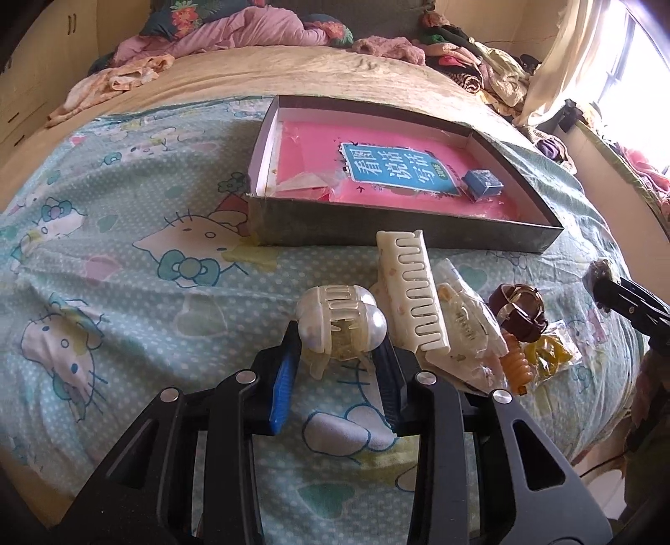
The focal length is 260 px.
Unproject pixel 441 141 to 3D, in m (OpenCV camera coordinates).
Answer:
(0.161, -0.190, 0.332)

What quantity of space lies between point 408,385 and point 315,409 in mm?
59

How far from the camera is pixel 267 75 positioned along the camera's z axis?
1.513 ft

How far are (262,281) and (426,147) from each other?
0.932ft

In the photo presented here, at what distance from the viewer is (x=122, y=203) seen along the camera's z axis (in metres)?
0.171

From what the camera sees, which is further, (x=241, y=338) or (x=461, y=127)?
(x=461, y=127)

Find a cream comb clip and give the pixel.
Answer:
(413, 289)

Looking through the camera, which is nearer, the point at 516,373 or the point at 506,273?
the point at 516,373

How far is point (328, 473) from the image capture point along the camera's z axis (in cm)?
9.6

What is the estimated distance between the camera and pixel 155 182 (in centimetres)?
18.9

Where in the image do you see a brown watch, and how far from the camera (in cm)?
(519,310), 12.8 cm

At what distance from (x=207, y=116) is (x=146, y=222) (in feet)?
0.686

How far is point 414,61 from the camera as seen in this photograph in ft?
3.373

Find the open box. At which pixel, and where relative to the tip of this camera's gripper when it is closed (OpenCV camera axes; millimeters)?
(402,218), offset (42, -65, 24)

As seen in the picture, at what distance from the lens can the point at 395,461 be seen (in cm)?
10.0

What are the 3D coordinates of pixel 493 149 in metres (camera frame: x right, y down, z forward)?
(0.227, -0.168, 0.289)

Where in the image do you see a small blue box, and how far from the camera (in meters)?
(482, 184), 0.224 meters

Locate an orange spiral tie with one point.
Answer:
[515,369]

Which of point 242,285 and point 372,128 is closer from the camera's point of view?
point 242,285

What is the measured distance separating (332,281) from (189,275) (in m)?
0.088

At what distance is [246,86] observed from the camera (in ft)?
1.273

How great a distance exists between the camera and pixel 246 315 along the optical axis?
13.4 cm
